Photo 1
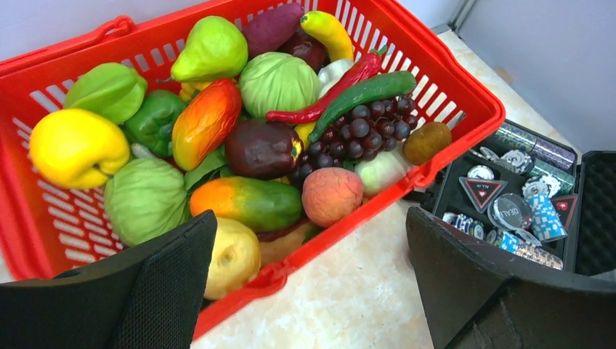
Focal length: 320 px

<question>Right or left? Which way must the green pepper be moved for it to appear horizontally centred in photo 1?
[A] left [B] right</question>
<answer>B</answer>
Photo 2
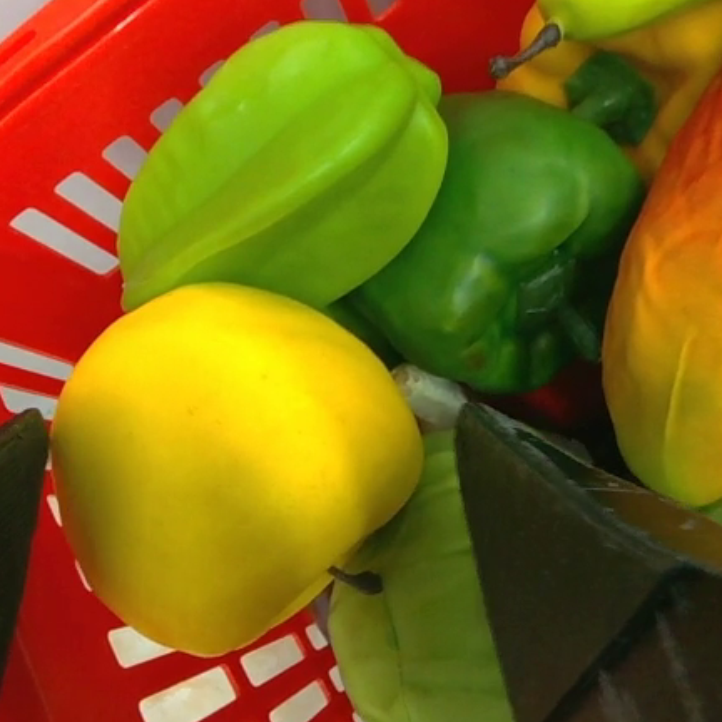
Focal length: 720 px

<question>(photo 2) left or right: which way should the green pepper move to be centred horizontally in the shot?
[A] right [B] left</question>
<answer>B</answer>
